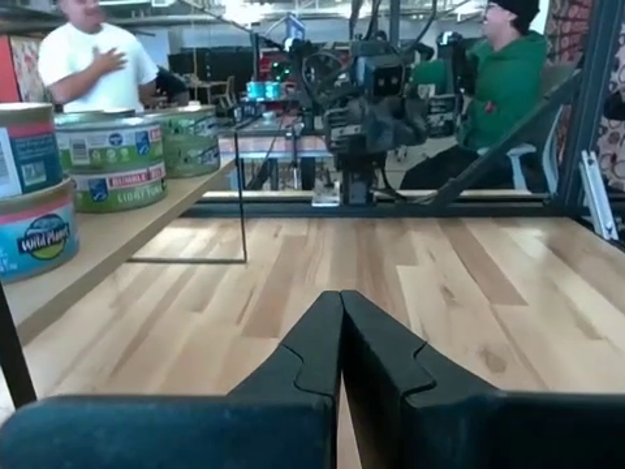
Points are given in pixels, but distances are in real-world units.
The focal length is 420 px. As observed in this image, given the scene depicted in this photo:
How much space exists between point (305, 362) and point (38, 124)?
0.208 meters

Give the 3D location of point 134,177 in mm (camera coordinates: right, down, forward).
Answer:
(-139, -44, 326)

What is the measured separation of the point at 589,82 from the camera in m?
0.659

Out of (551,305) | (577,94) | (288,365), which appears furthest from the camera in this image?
(577,94)

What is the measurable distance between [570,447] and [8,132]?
23.7cm

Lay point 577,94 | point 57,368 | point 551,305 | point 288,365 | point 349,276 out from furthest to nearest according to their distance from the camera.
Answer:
point 577,94
point 349,276
point 551,305
point 57,368
point 288,365

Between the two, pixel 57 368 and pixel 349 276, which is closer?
pixel 57 368

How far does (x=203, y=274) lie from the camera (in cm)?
56.0

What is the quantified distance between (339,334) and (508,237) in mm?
642

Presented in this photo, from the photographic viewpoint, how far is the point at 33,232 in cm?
21.1

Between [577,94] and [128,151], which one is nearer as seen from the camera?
[128,151]

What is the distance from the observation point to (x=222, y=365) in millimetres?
381

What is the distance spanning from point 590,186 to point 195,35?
138.31 inches

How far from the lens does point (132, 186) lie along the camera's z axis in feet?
1.071

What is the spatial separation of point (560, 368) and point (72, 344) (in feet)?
1.502

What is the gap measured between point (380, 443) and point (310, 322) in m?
0.025

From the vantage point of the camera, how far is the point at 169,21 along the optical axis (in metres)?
3.439

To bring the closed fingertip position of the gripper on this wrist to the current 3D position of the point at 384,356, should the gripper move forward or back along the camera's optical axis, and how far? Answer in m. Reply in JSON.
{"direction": "back", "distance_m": 0.039}

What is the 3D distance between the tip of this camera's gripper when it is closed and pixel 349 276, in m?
0.434

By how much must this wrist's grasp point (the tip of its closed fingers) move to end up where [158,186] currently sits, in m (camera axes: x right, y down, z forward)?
(-0.138, -0.060, 0.242)

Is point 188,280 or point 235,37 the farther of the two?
point 235,37

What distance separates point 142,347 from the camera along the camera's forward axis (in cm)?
40.8

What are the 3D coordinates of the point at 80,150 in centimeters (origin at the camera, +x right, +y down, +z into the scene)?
(-17.0, -6.1, 30.5)

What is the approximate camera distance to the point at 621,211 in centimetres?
67.6

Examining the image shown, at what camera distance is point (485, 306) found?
461mm

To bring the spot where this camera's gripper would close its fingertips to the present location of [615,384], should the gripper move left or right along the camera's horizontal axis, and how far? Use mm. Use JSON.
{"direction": "right", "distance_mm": 238}

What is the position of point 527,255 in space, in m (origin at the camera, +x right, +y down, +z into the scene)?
(0.297, 0.030, 0.584)
